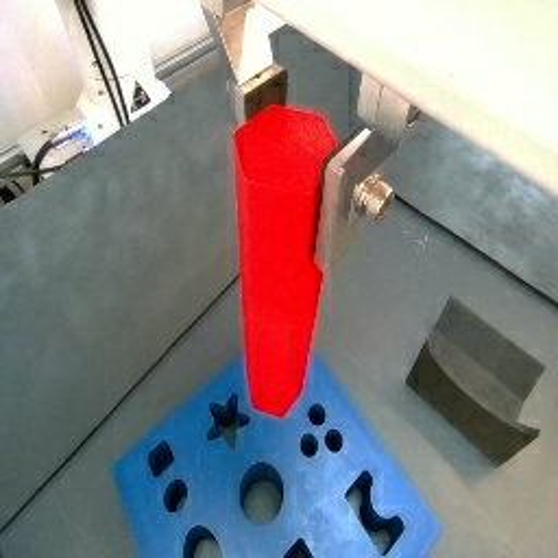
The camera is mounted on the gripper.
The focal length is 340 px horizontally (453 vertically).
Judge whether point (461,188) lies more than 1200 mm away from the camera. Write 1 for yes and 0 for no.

0

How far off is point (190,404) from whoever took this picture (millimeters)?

370 mm

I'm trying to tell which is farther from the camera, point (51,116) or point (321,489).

point (51,116)

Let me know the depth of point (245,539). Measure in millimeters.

308 mm

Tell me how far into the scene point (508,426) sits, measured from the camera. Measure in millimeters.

346 mm

